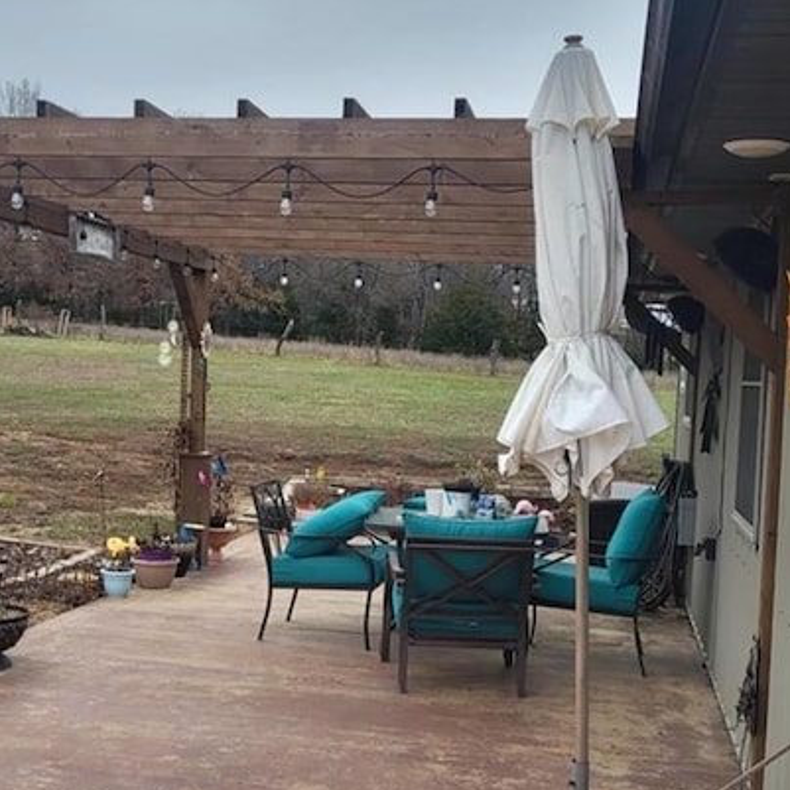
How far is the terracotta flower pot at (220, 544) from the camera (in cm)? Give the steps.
Opposite edges: (218, 526), (218, 561)
Actual size ≈ 28.4 cm
Size in the image = 561 − 526 = 35 px
Focal length ≈ 1170 px
Distance from the camera = focal length × actual size ÷ size in the image = 1170 × 28.4 ÷ 35 = 949.4 cm
